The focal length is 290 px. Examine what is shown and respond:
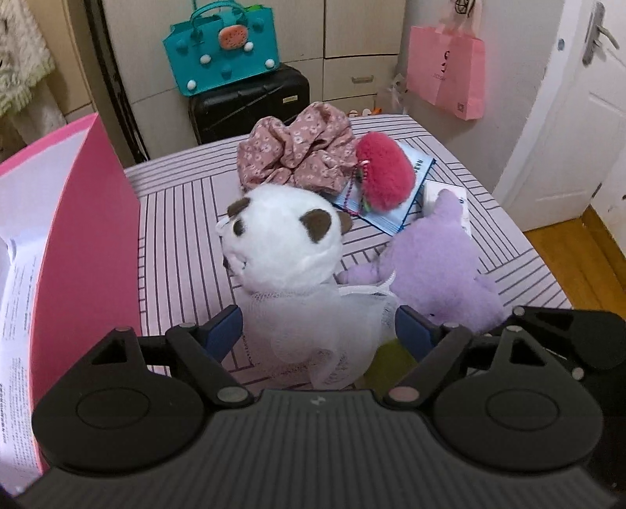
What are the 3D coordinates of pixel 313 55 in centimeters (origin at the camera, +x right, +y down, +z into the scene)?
(-0.6, -65.5, 87.6)

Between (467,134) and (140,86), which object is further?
(467,134)

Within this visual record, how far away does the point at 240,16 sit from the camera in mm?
550

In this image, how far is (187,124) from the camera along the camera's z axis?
2.865ft

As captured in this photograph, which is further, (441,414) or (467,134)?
(467,134)

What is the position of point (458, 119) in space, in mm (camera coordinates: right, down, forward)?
(471, -405, 819)

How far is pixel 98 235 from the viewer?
0.483 feet

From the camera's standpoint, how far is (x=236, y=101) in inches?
27.26

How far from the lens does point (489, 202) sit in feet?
0.88

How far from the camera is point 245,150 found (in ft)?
0.66

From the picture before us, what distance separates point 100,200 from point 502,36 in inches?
35.75

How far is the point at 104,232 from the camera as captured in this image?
0.16m

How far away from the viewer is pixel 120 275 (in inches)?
6.66

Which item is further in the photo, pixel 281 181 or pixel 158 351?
pixel 281 181

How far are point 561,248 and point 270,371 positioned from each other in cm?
147.7

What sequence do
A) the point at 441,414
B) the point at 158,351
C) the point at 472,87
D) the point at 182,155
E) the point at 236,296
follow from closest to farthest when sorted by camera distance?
the point at 441,414 < the point at 158,351 < the point at 236,296 < the point at 182,155 < the point at 472,87

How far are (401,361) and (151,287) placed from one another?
7.24 inches

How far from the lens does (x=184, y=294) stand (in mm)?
198

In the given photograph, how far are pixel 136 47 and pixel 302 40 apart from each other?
0.54m

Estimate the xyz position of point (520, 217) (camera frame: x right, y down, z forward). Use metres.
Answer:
(0.818, -0.098, 0.953)

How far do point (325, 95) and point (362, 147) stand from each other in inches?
37.28

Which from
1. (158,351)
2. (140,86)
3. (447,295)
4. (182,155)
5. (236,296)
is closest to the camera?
(158,351)

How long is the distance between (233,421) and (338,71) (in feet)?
3.74
